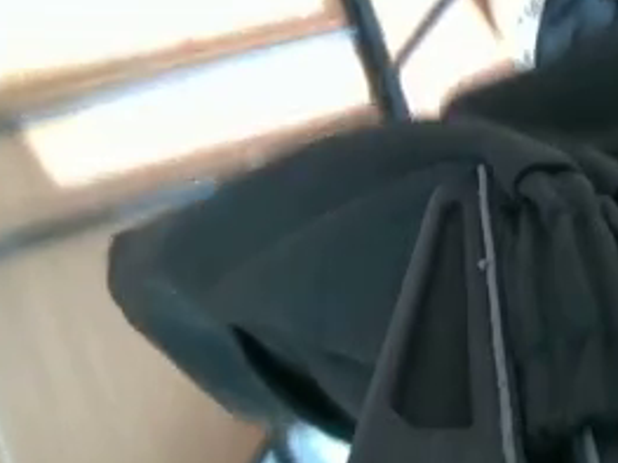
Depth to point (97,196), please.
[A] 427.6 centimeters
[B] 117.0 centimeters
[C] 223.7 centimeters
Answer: B
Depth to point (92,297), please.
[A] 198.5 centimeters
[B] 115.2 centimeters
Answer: B
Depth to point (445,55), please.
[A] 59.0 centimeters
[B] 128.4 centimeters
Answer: B
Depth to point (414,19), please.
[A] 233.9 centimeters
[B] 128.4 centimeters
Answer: B
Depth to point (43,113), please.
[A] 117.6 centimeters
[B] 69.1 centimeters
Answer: A
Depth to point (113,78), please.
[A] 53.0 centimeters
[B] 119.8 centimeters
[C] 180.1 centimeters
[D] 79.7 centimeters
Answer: B
